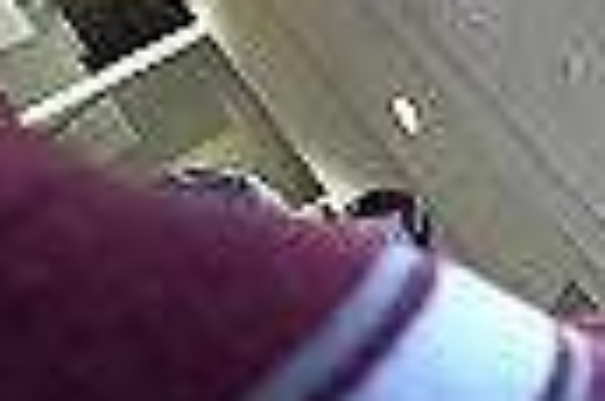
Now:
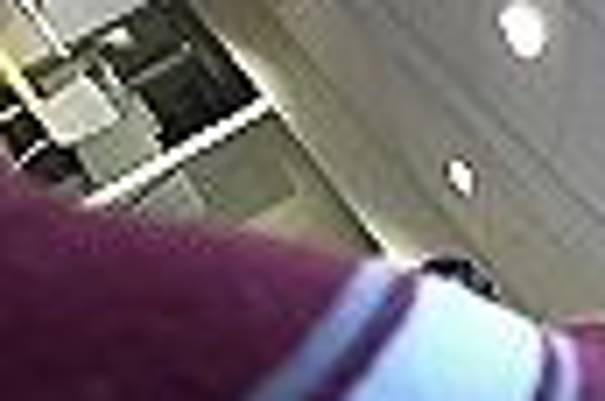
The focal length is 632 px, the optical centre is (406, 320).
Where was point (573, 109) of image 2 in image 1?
[522, 44]
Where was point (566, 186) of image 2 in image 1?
[512, 126]
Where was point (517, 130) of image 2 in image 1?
[464, 65]
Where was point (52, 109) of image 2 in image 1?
out of view
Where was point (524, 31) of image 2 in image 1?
out of view
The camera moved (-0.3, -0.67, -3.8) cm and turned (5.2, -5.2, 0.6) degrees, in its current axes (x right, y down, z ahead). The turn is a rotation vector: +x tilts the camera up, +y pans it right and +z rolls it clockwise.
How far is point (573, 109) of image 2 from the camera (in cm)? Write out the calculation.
In image 1: (522, 44)
Lens distortion: small
Corrected for the turn = (522, 44) rotated by (-5.2, 5.2, -0.6) degrees = (575, 104)
Parallax in y = 104 - 109 = -5 px, too small to triangulate
Depth ≈ 238.2 cm
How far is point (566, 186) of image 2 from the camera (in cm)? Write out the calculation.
In image 1: (512, 126)
Lens distortion: small
Corrected for the turn = (512, 126) rotated by (-5.2, 5.2, -0.6) degrees = (567, 183)
Parallax in y = 183 - 186 = -3 px, too small to triangulate
Depth ≈ 270.5 cm
